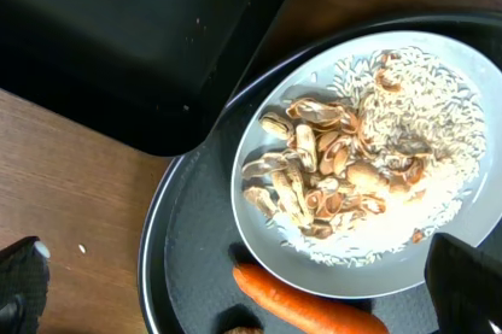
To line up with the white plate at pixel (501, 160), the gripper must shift right.
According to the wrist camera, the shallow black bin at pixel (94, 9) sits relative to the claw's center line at 3.2 centimeters up.
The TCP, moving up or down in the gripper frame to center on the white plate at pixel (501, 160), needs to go 6.6 centimeters down.
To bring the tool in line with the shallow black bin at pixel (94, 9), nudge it left.
